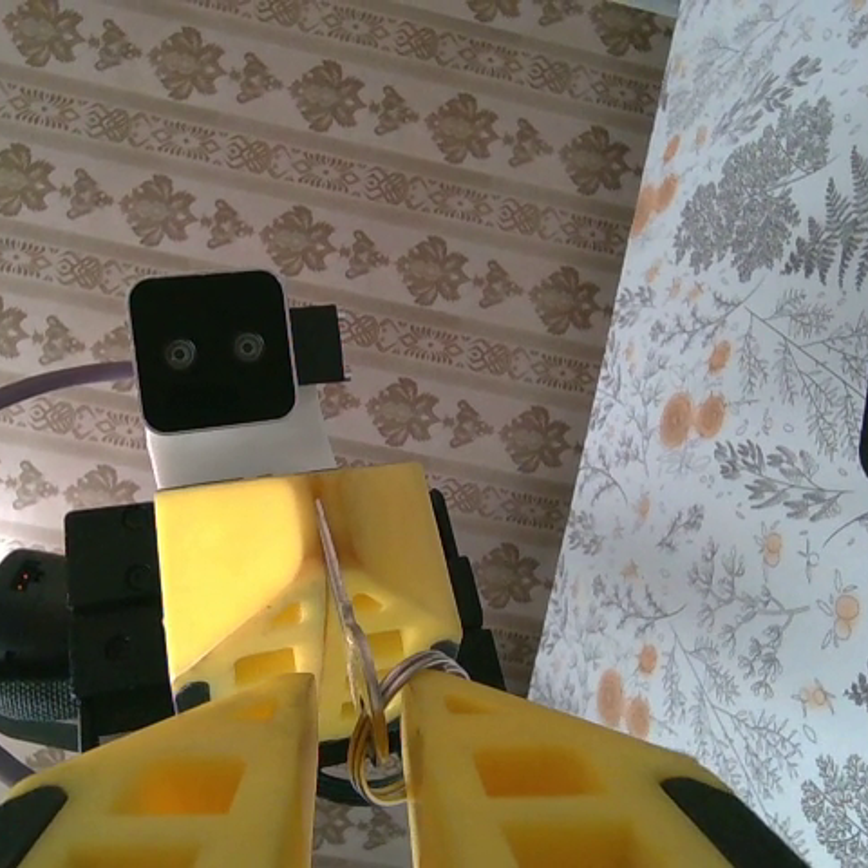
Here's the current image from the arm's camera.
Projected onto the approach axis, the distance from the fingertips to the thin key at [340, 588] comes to 0.01 m.
